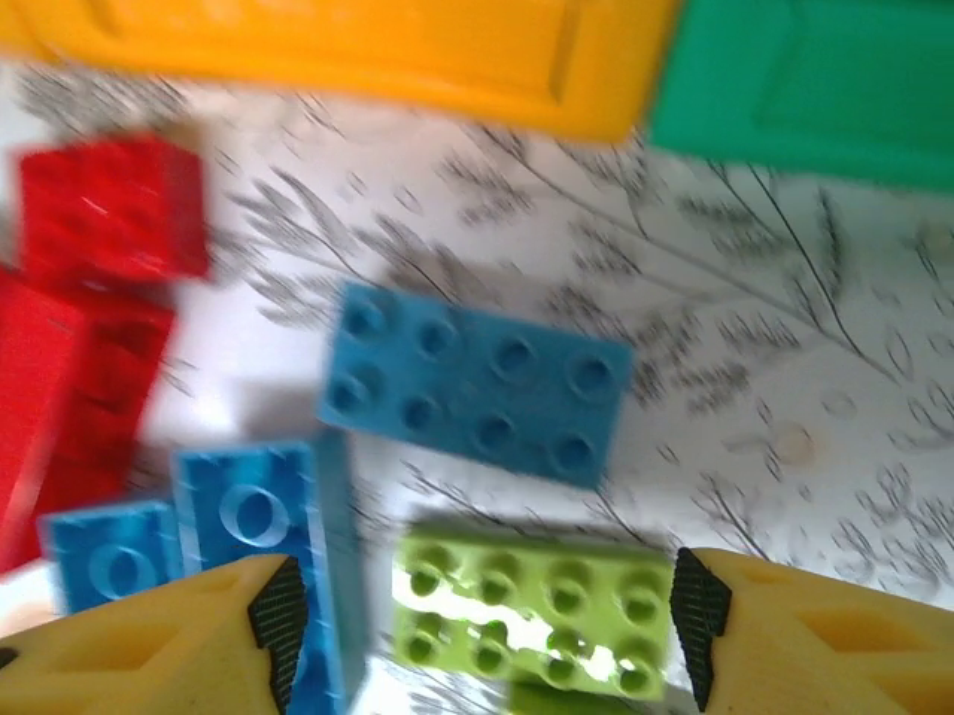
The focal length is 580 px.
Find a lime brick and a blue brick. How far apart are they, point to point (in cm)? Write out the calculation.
Lime brick: pixel (529, 611), depth ≈ 13.1 cm
Blue brick: pixel (474, 382), depth ≈ 12.1 cm
Offset across the image ≈ 5.4 cm
Depth offset = 13.1 − 12.1 = 1.0 cm
Straight-line distance = √(offset across the image² + depth offset²) = √(5.4² + 1.0²) = 5.5 cm
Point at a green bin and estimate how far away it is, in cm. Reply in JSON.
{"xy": [805, 82], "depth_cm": 9.1}
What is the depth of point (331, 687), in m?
0.128
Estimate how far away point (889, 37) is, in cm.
8.7
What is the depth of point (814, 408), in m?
0.133
